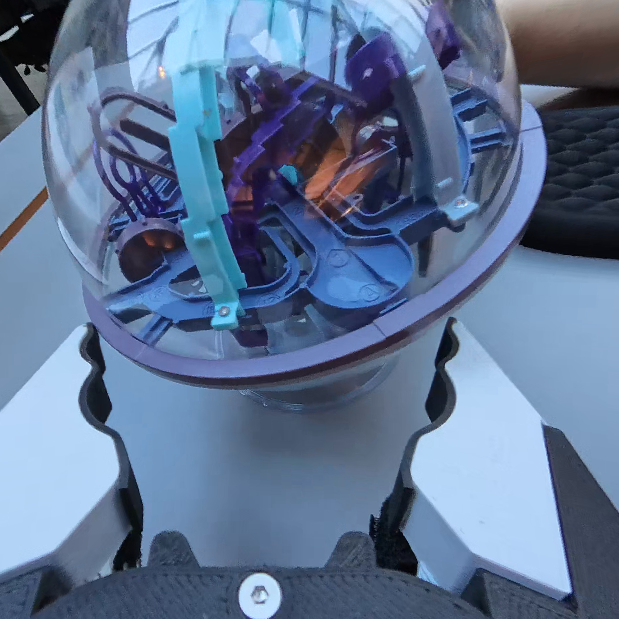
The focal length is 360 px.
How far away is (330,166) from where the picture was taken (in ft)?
0.304

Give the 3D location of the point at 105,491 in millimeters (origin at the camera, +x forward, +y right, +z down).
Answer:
(61, -38, 34)

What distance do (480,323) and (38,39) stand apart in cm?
300.5

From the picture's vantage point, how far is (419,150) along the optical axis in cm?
9.2

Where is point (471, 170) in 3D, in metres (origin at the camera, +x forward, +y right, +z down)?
(0.099, 0.039, -0.033)

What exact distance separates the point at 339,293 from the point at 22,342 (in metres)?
0.259

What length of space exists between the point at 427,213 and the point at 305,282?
0.110 feet

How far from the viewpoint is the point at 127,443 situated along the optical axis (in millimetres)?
183

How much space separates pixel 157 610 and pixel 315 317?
0.067 metres

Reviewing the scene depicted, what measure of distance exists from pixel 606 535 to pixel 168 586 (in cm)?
7.1

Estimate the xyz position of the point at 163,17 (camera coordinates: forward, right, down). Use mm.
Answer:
(89, -35, -67)

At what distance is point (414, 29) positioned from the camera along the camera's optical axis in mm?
94

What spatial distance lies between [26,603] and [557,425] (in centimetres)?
19.5

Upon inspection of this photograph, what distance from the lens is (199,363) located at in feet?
0.318

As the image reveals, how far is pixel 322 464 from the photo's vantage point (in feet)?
0.547

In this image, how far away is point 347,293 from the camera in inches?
3.68

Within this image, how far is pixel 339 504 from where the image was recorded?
0.510ft

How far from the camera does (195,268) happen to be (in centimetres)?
9.3
